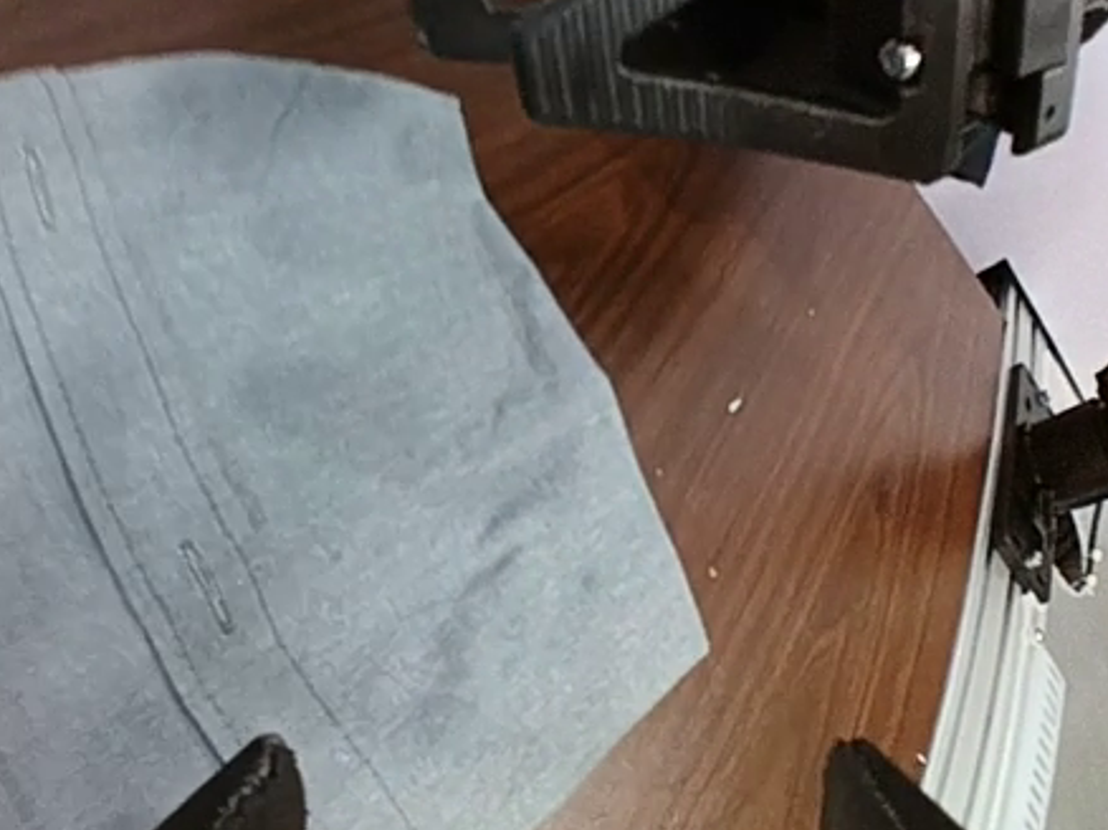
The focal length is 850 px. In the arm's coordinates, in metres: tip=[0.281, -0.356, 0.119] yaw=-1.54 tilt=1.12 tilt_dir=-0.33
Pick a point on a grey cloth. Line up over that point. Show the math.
Grey cloth: at (168, 423)
Where the gripper would land: (263, 793)
Gap right in the picture ≈ -0.042 m
Gap up in the picture ≈ 0.074 m
Picture right, in the arm's axes = (cos(yaw), sin(yaw)) = (cos(-1.54), sin(-1.54)) = (0.031, -1.000)
Picture up, in the arm's axes = (-sin(yaw), cos(yaw)) = (1.000, 0.031)
Move = gap right × picture right + gap up × picture up = -0.042 × (0.031, -1.000) + 0.074 × (1.000, 0.031) = (0.073, 0.044) m
New position = tip + move = (0.281, -0.356) + (0.073, 0.044) = (0.354, -0.312) m
Length of the move = √(0.073² + 0.044²) = 0.085 m
Lined up already (within 0.02 m)? 0.085 ≥ 0.02, so no
